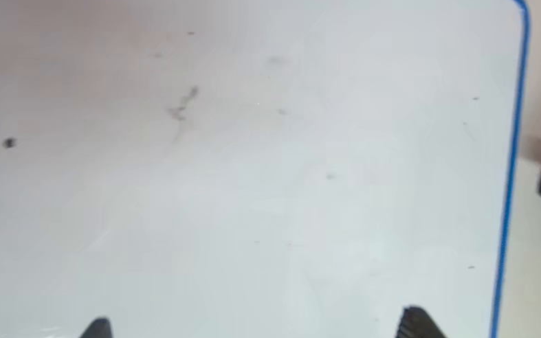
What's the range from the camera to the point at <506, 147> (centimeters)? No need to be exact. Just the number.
28
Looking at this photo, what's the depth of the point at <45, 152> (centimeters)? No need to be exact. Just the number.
15
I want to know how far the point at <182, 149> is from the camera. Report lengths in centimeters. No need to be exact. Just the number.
18
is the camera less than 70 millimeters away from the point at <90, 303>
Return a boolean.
False
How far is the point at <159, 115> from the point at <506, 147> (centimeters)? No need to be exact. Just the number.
21
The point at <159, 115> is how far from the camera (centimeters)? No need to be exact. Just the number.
17
